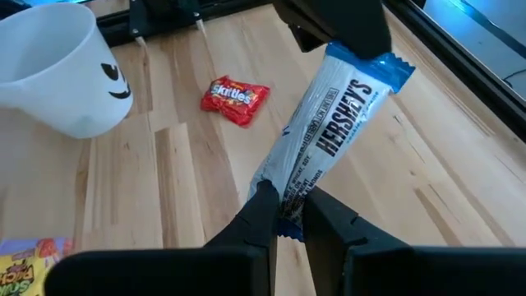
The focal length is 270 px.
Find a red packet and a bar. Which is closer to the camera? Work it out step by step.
Red packet: at (235, 99), depth ≈ 35.4 cm
Bar: at (329, 131), depth ≈ 9.7 cm
Comparison: 9.7 < 35.4
Closer to the camera: bar
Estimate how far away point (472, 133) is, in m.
0.304
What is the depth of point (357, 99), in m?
0.098
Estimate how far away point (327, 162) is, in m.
0.098
